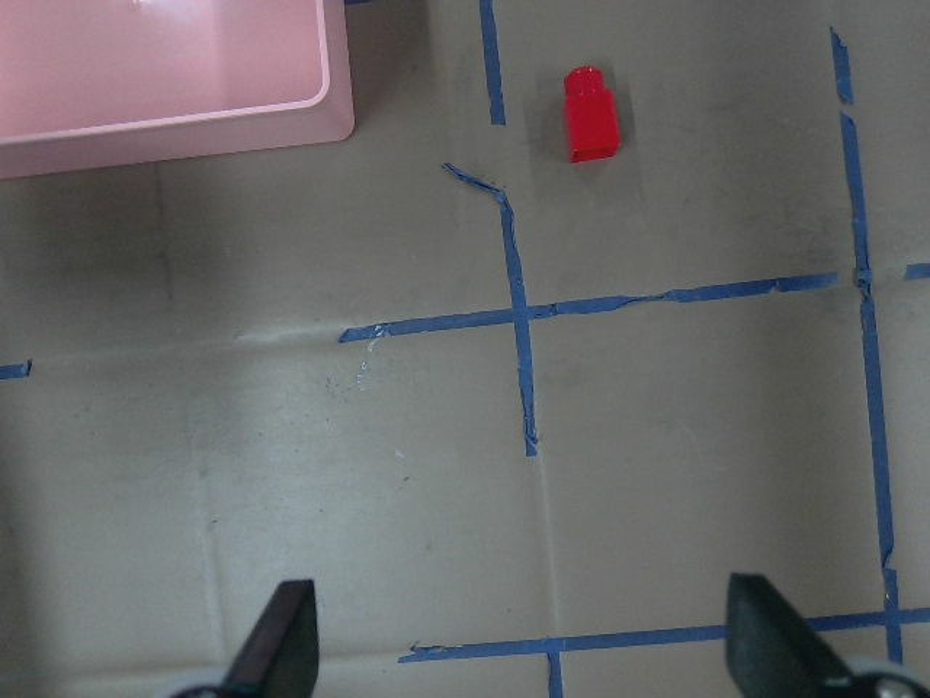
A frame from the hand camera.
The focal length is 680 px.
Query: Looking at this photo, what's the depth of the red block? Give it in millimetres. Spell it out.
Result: four hundred forty-three millimetres
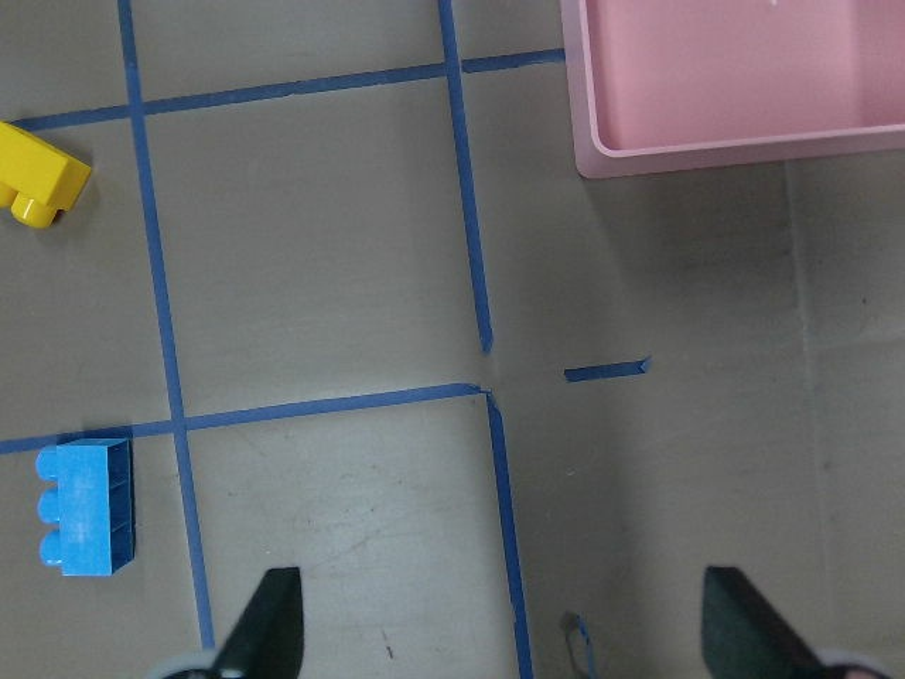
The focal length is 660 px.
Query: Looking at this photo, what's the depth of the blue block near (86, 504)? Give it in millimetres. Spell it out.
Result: four hundred seventy-two millimetres
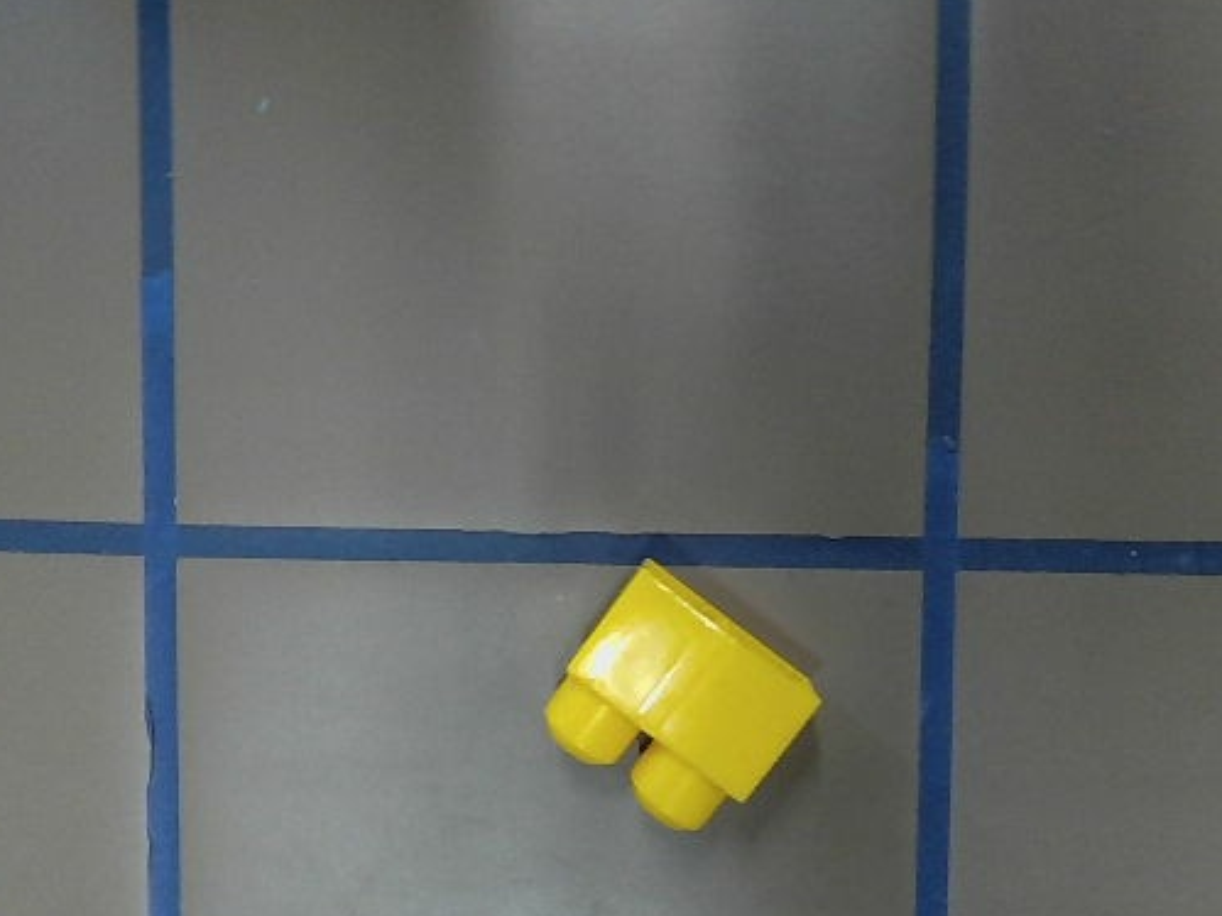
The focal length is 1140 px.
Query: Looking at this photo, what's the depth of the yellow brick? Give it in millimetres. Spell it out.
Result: three hundred nineteen millimetres
